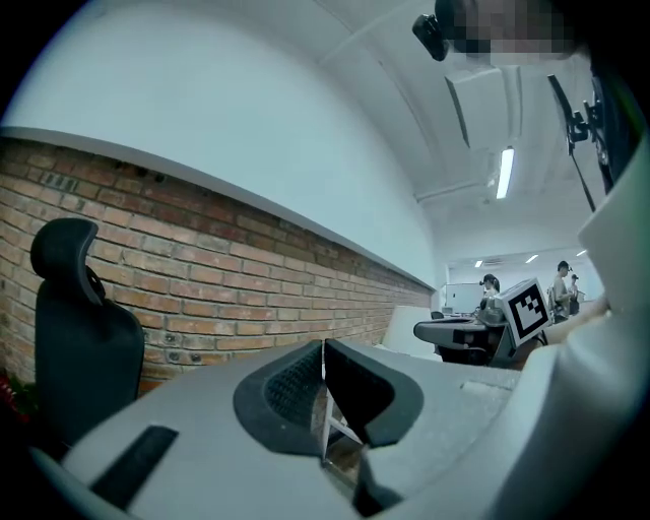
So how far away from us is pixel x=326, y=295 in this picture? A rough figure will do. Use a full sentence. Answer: The range from the camera to pixel x=326, y=295 is 33 in.
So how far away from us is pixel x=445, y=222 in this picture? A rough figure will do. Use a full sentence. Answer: The range from the camera to pixel x=445, y=222 is 128 in.
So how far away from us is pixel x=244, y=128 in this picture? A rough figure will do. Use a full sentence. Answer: The range from the camera to pixel x=244, y=128 is 17 in.
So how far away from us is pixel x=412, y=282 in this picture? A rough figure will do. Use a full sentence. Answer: The range from the camera to pixel x=412, y=282 is 81 in.
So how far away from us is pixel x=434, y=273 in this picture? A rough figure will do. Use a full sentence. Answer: The range from the camera to pixel x=434, y=273 is 110 in.
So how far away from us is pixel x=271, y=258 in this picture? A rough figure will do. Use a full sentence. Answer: The range from the camera to pixel x=271, y=258 is 25 in.
